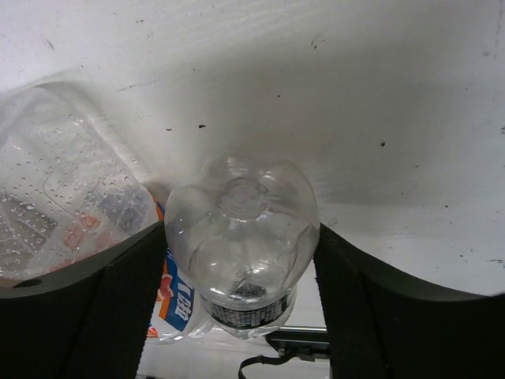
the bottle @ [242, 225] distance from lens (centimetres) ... 12.0
